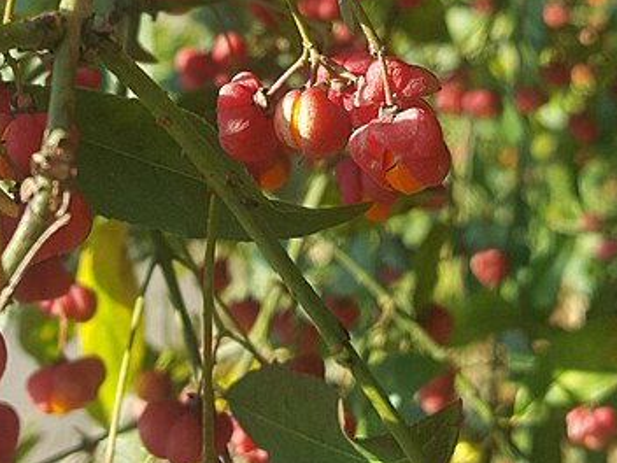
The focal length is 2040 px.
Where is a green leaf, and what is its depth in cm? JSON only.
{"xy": [165, 174], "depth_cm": 26.5}
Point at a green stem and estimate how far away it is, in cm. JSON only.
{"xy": [288, 274], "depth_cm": 24.3}
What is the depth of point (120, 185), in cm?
26.4
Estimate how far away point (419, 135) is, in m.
0.249
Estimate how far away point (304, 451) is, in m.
0.268
